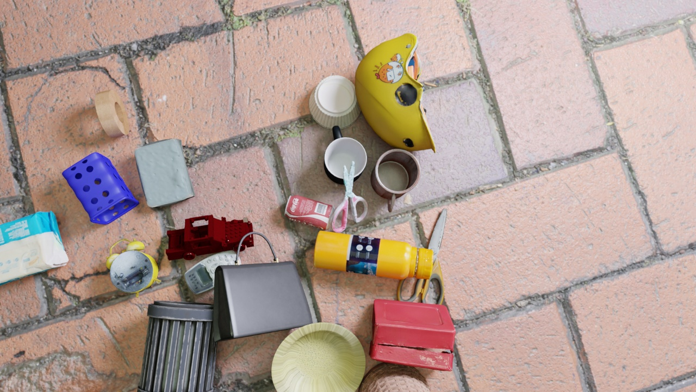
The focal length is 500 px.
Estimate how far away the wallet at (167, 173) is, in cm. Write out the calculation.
Opposite edges: (156, 141), (172, 203)
Actual size parallel to the image plane ≈ 13.2 cm
Apparent size = √((172 − 156)² + (203 − 141)²) = 64 px
Depth = focal length × actual size / apparent size = 500 × 13.2 / 64 = 103.1 cm
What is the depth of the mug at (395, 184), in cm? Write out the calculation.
Opposite edges: (413, 154), (376, 193)
Actual size parallel to the image plane ≈ 11.0 cm
Apparent size = √((413 − 376)² + (193 − 154)²) = 54 px
Depth = focal length × actual size / apparent size = 500 × 11.0 / 54 = 101.9 cm
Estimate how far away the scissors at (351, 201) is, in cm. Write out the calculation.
Opposite edges: (354, 161), (337, 232)
Actual size parallel to the image plane ≈ 14.6 cm
Apparent size = √((354 − 337)² + (232 − 161)²) = 73 px
Depth = focal length × actual size / apparent size = 500 × 14.6 / 73 = 100.0 cm
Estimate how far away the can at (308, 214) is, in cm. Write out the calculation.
Opposite edges: (285, 205), (329, 219)
Actual size parallel to the image plane ≈ 9.5 cm
Apparent size = √((329 − 285)² + (219 − 205)²) = 46 px
Depth = focal length × actual size / apparent size = 500 × 9.5 / 46 = 103.3 cm
